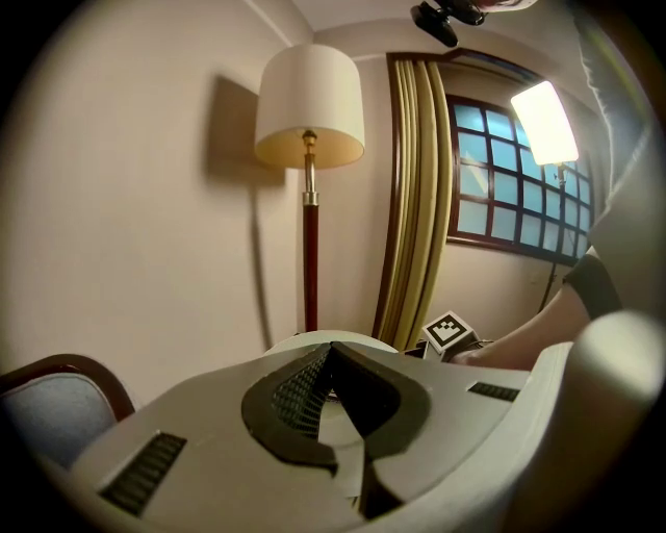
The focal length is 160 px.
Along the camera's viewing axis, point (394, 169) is 0.703 meters out.
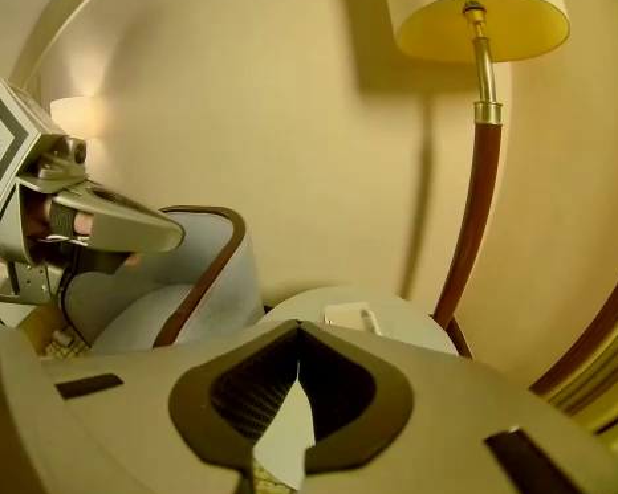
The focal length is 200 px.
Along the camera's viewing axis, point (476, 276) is 0.807 meters out.
